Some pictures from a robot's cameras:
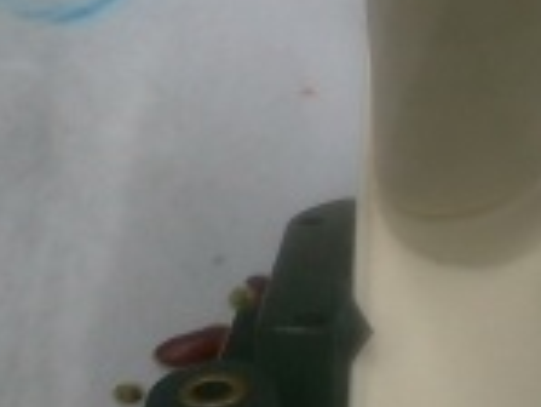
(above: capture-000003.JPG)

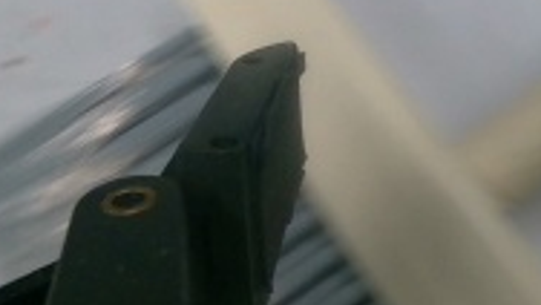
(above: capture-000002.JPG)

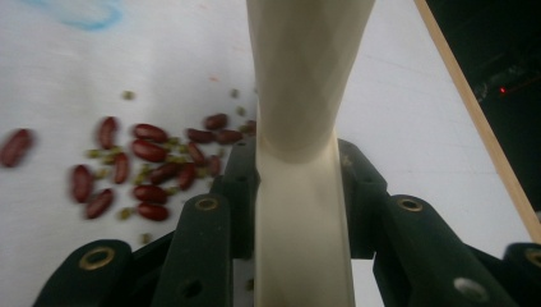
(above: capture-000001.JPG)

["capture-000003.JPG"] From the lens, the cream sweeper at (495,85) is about 7.9cm away.
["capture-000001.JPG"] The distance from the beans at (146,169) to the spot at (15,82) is 6.5cm.
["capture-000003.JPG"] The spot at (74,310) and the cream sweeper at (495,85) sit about 11.8cm from each other.
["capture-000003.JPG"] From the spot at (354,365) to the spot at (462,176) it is 2.5cm.
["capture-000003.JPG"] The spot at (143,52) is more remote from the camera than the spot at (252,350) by 13.5cm.
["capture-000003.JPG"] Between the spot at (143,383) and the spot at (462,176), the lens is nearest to the spot at (462,176).
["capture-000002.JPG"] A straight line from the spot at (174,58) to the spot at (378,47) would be 5.8cm long.
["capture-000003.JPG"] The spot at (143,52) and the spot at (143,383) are 9.6cm apart.
